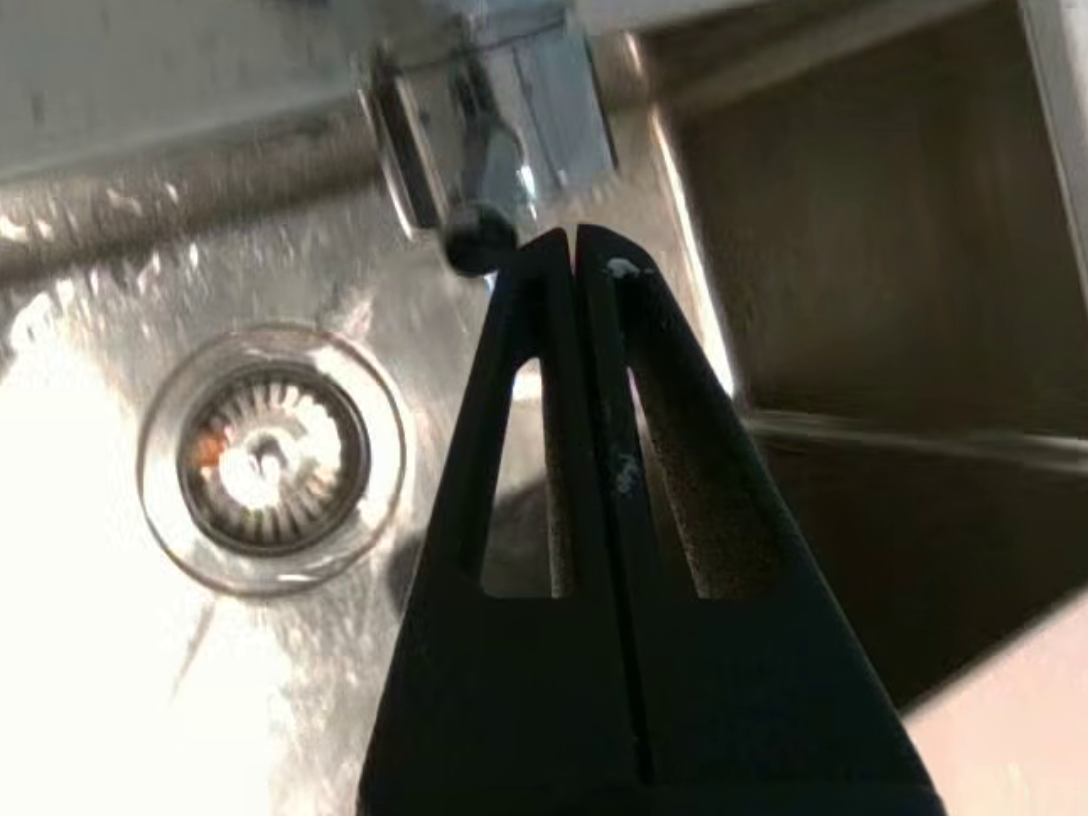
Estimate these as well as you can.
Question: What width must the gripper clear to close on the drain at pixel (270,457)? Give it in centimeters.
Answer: 11.5

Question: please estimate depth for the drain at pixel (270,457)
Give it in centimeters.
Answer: 48.4

